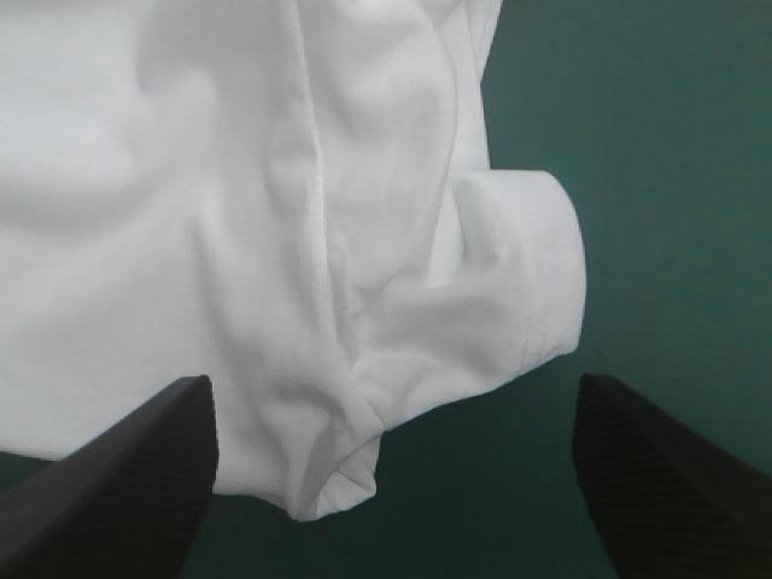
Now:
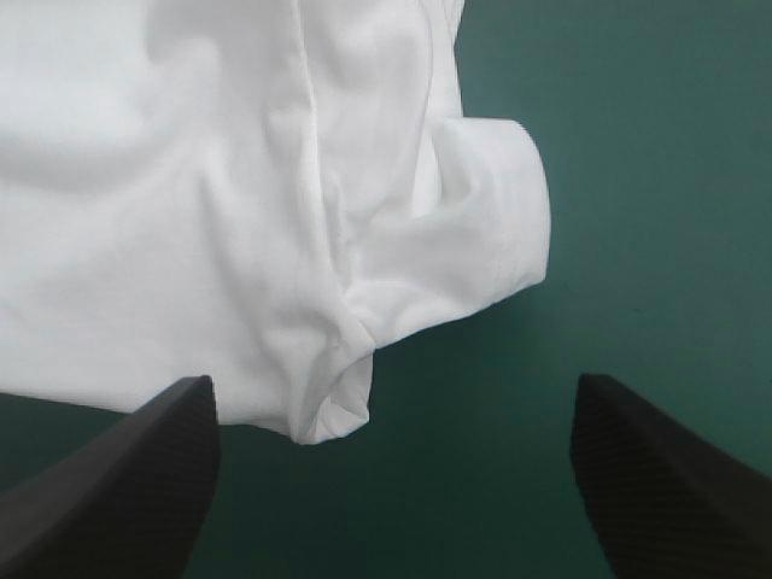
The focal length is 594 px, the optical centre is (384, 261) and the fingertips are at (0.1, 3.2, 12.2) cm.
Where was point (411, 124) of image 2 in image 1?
[431, 186]
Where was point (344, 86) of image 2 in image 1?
[354, 138]
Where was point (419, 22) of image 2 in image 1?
[441, 71]
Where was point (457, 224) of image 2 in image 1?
[480, 295]
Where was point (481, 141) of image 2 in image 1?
[510, 200]
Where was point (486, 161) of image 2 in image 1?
[515, 224]
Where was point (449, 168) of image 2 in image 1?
[472, 229]
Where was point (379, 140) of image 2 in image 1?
[393, 201]
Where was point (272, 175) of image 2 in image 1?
[272, 231]
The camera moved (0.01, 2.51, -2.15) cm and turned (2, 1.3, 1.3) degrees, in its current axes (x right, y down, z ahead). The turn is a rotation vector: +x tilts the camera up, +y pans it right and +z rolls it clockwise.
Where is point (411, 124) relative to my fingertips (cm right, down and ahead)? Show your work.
Match in image 1: (431, 186)
Lens distortion: small
Without the rotation = (431, 186) rotated by (-2, -1.3, -1.3) degrees = (416, 206)
Shift in y = 206 − 124 = 82 px
Pixels from centre = 206 − 261 = -55 px
Depth = (focal length × move down − pixels from centre × move ahead) ÷ shift = (594 × 2.51 − (-55) × (-2.15)) ÷ 82 = (1490.94 − 118.25) ÷ 82 = 1372.69 ÷ 82 = 16.7 cm
Right of the camera = (x − centre x) × depth ÷ focal length = (411 − 384) × 16.7 ÷ 594 = 0.8 cm
Down from the camera = (y − centre y) × depth ÷ focal length = (124 − 261) × 16.7 ÷ 594 = -3.9 cm
Offset = (right, down, depth) − fingertips = (0.8, -3.9, 16.7) − (0.1, 3.2, 12.2) = (0.7, -7.1, 4.5) cm
Would closing now pinch that exact spot? no
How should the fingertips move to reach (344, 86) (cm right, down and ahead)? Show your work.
Match in image 1: (354, 138)
Lens distortion: small
Without the rotation = (354, 138) rotated by (-2, -1.3, -1.3) degrees = (338, 160)
Shift in y = 160 − 86 = 74 px
Pixels from centre = 160 − 261 = -101 px
Depth = (focal length × move down − pixels from centre × move ahead) ÷ shift = (594 × 2.51 − (-101) × (-2.15)) ÷ 74 = (1490.94 − 217.15) ÷ 74 = 1273.79 ÷ 74 = 17.2 cm
Right of the camera = (x − centre x) × depth ÷ focal length = (344 − 384) × 17.2 ÷ 594 = -1.2 cm
Down from the camera = (y − centre y) × depth ÷ focal length = (86 − 261) × 17.2 ÷ 594 = -5.1 cm
Offset = (right, down, depth) − fingertips = (-1.2, -5.1, 17.2) − (0.1, 3.2, 12.2) = (-1.3, -8.3, 5.0) cm
Would closing now pinch that exact spot? no
